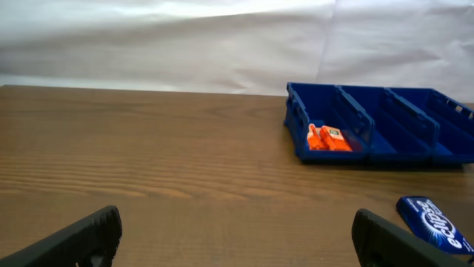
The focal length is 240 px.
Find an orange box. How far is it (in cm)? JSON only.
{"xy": [333, 139], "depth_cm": 38.5}
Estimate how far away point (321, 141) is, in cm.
39.0
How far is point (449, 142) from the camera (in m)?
0.411
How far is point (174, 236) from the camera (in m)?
0.269
